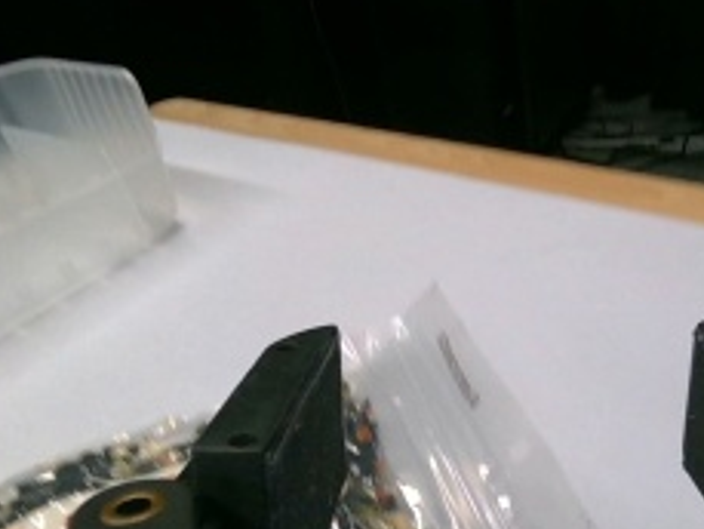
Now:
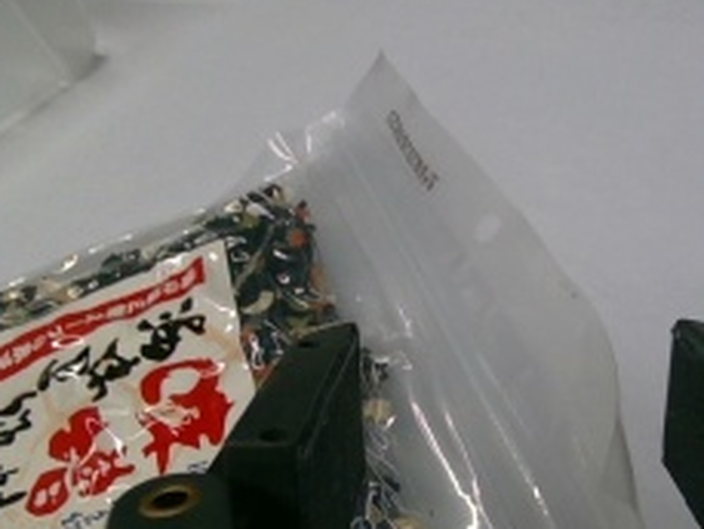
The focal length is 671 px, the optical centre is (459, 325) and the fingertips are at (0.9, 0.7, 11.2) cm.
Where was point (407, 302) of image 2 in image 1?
[452, 499]
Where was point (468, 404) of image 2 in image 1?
out of view
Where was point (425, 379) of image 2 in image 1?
out of view
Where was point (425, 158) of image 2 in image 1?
[469, 379]
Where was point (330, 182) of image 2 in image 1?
[388, 383]
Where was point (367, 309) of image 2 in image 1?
[421, 502]
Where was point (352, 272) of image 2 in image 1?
[407, 467]
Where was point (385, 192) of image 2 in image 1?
[435, 401]
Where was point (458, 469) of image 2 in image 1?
out of view
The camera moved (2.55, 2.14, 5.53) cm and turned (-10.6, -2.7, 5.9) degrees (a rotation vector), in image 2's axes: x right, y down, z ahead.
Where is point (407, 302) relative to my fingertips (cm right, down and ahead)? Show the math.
In image 1: (452, 499)
Lens distortion: small
Without the rotation = (452, 499) rotated by (10.6, 2.7, -5.9) degrees = (495, 370)
Parallax in x = 495 - 407 = 88 px
Pixels from centre = 495 - 459 = 36 px
Depth = (focal length × move right - pixels from centre × move ahead) / parallax = (671 × 2.55 - 36 × 5.53) / 88 = (1711.05 - 199.08) / 88 = 1511.97 / 88 = 17.2 cm
Right of the camera = (x - centre x) × depth / focal length = (407 - 459) × 17.2 / 671 = -1.3 cm
Down from the camera = (y - centre y) × depth / focal length = (302 - 325) × 17.2 / 671 = -0.6 cm
From the fingertips = (right, down, depth) - fingertips = (-1.3, -0.6, 17.2) - (0.9, 0.7, 11.2) = (-2.2, -1.3, 6.0) cm
Between the fingers? no
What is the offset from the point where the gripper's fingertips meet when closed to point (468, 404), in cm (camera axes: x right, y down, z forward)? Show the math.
In image 1: out of view, so can't triangulate
Depth ≈ 15.2 cm
Right of the camera = (x - centre x) × depth / focal length = (468 - 459) × 15.2 / 671 = 0.2 cm
Down from the camera = (y - centre y) × depth / focal length = (404 - 325) × 15.2 / 671 = 1.8 cm
From the fingertips = (right, down, depth) - fingertips = (0.2, 1.8, 15.2) - (0.9, 0.7, 11.2) = (-0.7, 1.1, 4.0) cm
Between the fingers? no
